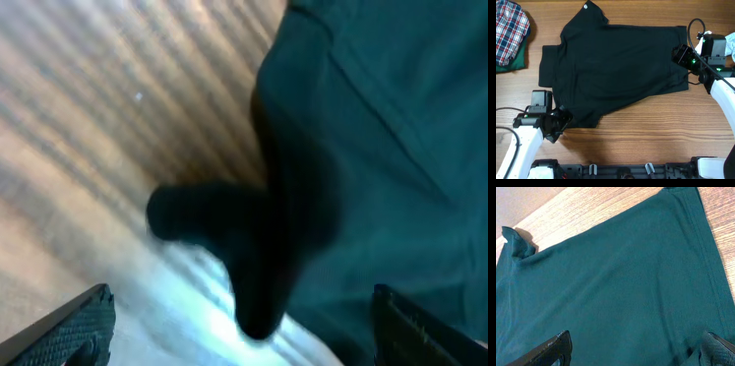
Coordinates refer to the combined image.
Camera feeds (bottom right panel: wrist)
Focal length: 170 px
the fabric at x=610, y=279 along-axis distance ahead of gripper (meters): 0.18
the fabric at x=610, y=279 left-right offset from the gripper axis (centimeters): left by 5
